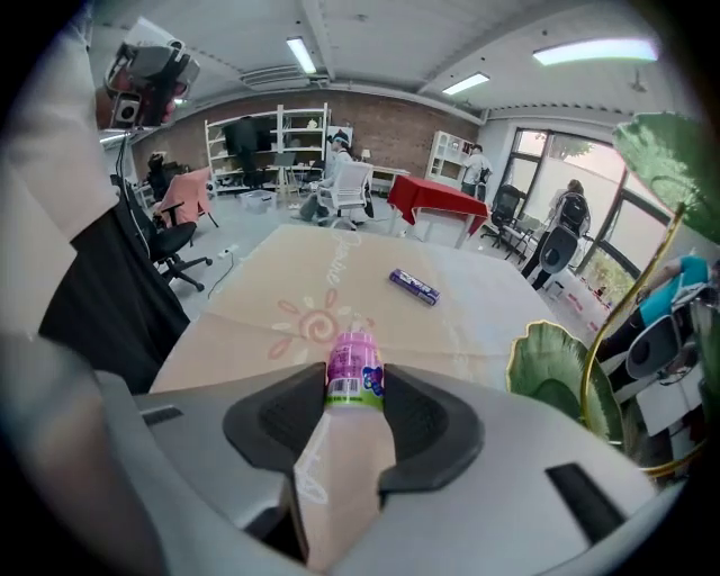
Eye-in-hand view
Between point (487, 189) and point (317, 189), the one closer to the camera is point (317, 189).
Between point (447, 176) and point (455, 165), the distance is 0.36 m.
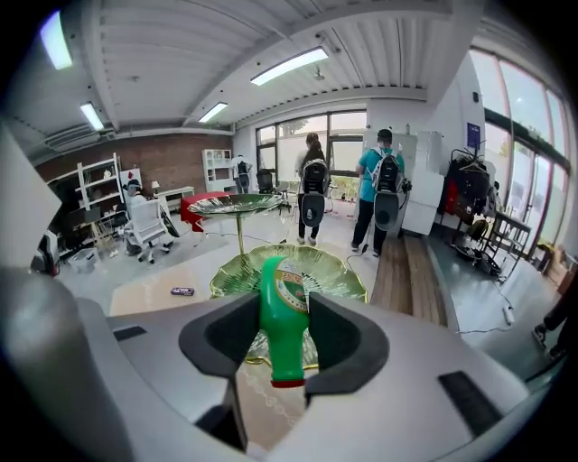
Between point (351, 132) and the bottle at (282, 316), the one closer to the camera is the bottle at (282, 316).
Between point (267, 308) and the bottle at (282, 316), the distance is 0.01 m.
